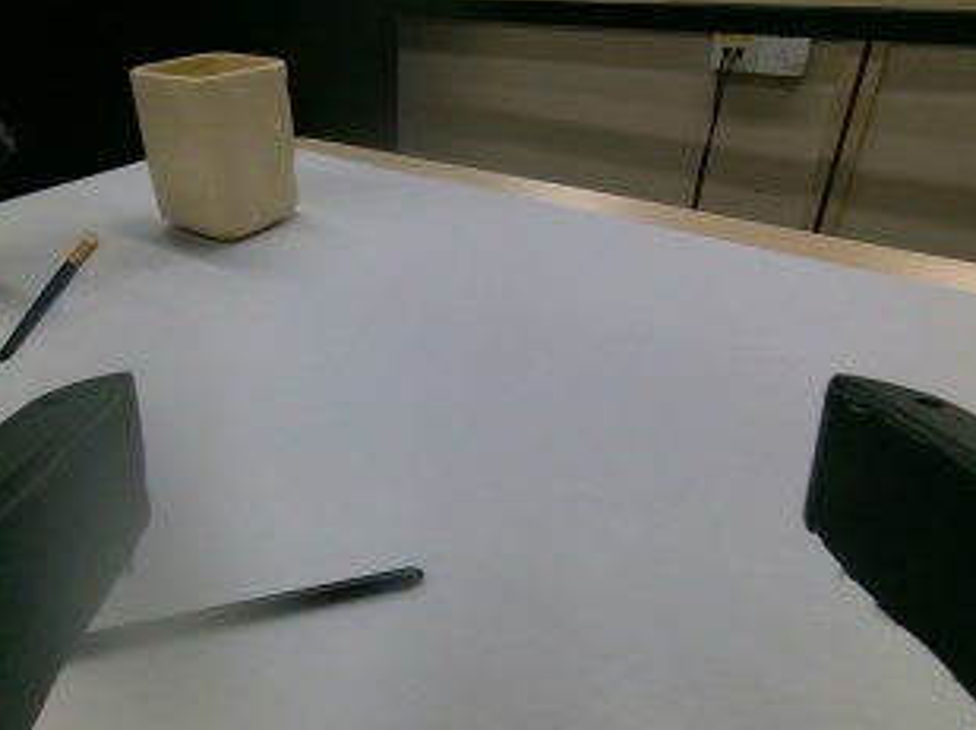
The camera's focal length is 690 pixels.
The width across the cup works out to 10.1 centimetres.
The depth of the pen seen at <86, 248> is 46.8 centimetres.
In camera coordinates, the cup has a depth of 42.2 centimetres.
